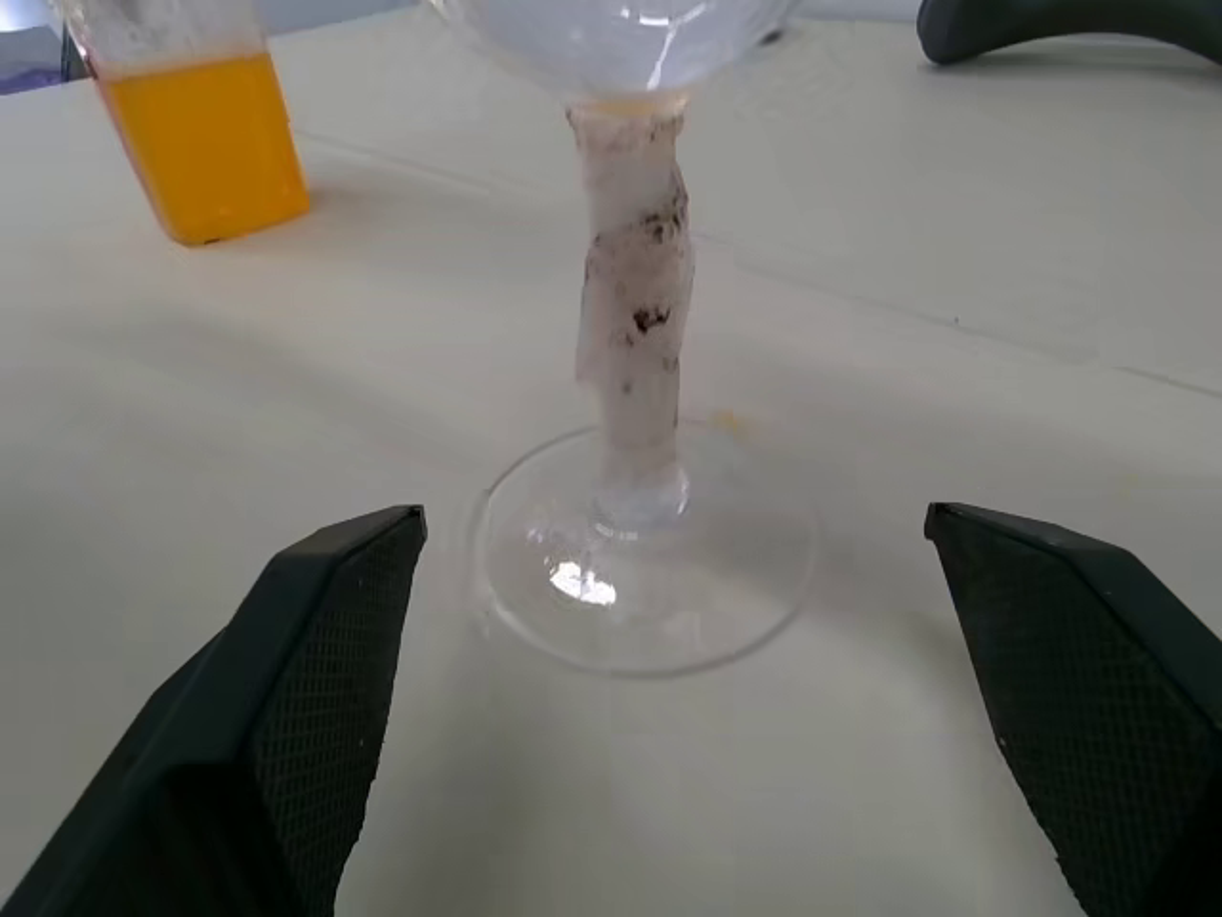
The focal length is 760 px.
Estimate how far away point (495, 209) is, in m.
0.293
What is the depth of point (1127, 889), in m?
0.064
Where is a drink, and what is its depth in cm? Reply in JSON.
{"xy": [193, 148], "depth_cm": 26.6}
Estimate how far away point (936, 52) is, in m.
0.405
